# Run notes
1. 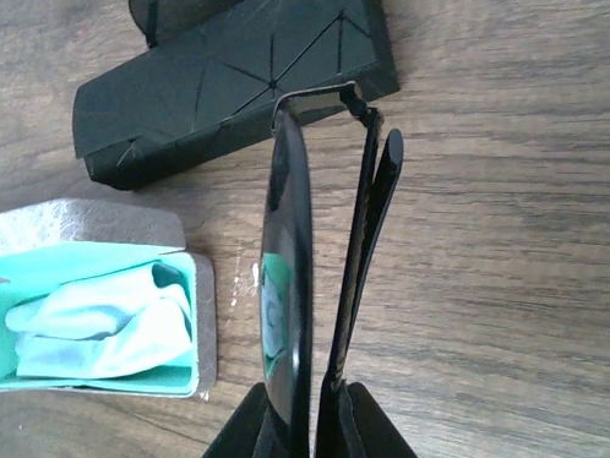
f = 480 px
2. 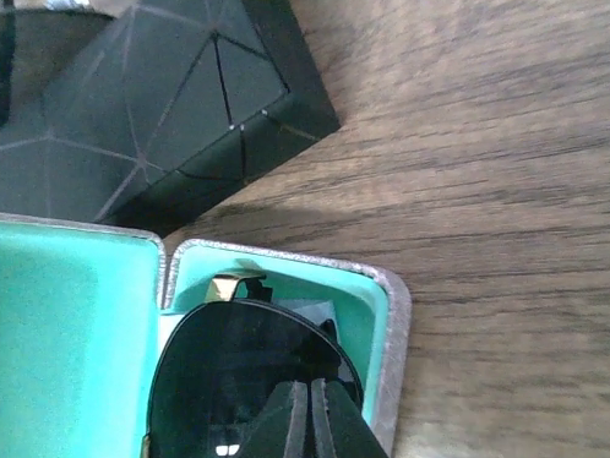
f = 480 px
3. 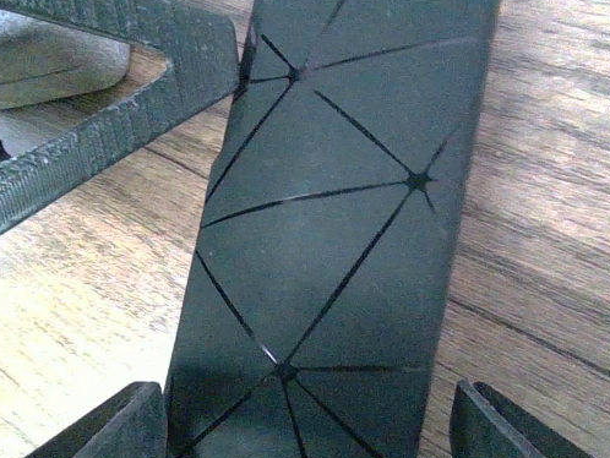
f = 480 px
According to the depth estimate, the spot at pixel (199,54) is 9.8 cm from the camera.
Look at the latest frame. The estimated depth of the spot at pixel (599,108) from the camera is 10.8 cm.
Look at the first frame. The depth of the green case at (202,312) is 22.5 cm.
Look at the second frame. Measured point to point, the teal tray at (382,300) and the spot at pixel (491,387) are 3.2 cm apart.
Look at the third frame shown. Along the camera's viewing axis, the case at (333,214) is 8.9 cm out.
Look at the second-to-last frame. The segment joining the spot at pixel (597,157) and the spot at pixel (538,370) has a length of 4.7 cm.
